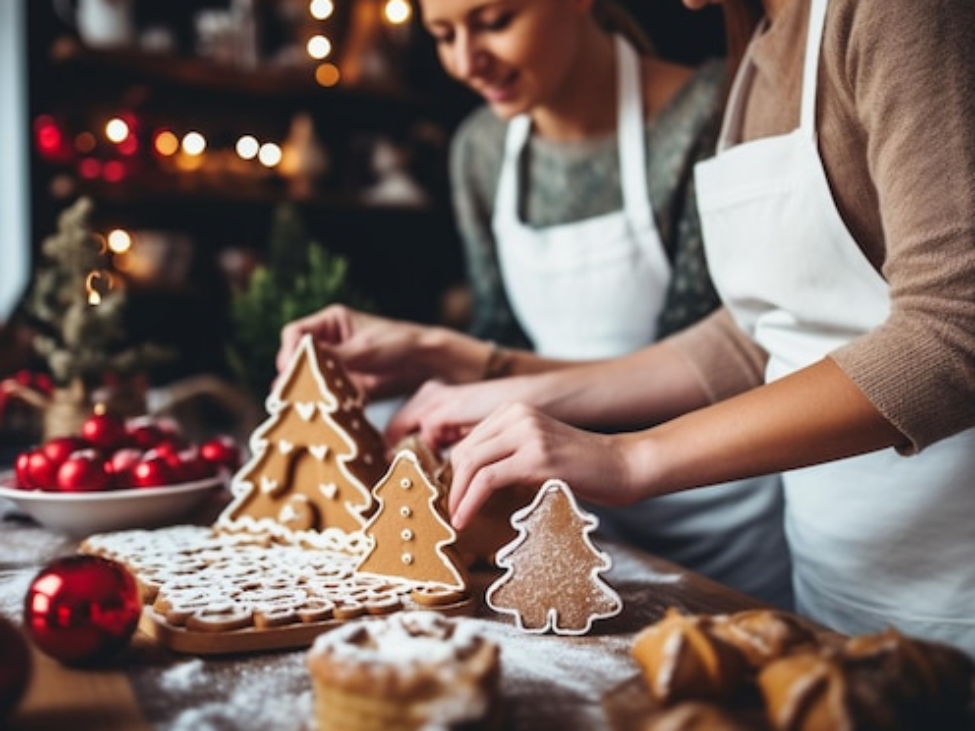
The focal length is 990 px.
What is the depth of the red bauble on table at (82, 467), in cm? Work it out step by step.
Opposite edges: (55, 477), (108, 477)
Actual size ≈ 6.6 cm
Size in the image = 108 - 55 = 53 px
Depth = focal length * actual size / size in the image = 990 * 6.6 / 53 = 123.3 cm
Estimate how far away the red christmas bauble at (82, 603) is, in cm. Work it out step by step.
Opposite edges: (23, 609), (141, 609)
Actual size ≈ 9.4 cm
Size in the image = 141 - 23 = 118 px
Depth = focal length * actual size / size in the image = 990 * 9.4 / 118 = 78.9 cm
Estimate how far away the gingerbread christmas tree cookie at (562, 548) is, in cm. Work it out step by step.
Opposite edges: (556, 479), (556, 635)
Actual size ≈ 14.2 cm
Size in the image = 635 - 479 = 156 px
Depth = focal length * actual size / size in the image = 990 * 14.2 / 156 = 90.1 cm
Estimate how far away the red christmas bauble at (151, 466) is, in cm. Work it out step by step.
Opposite edges: (131, 470), (174, 470)
Actual size ≈ 5.5 cm
Size in the image = 174 - 131 = 43 px
Depth = focal length * actual size / size in the image = 990 * 5.5 / 43 = 126.6 cm
